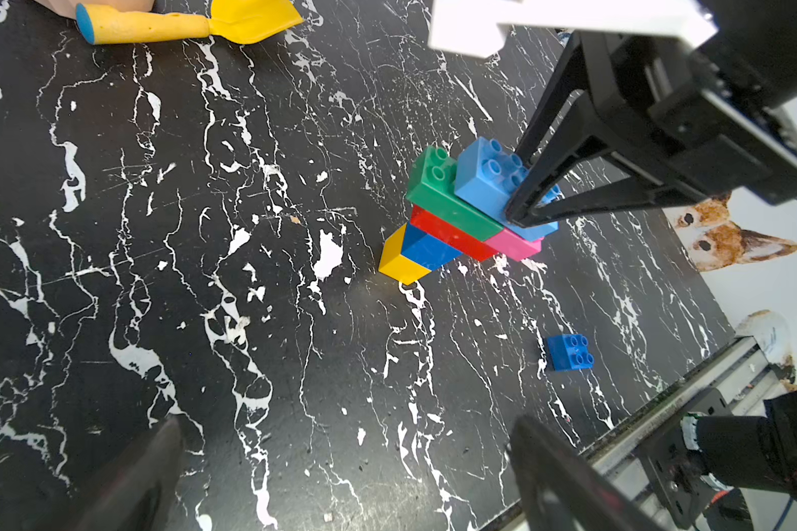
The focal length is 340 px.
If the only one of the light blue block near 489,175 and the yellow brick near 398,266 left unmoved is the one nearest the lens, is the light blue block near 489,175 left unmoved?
yes
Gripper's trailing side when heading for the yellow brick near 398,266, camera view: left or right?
left
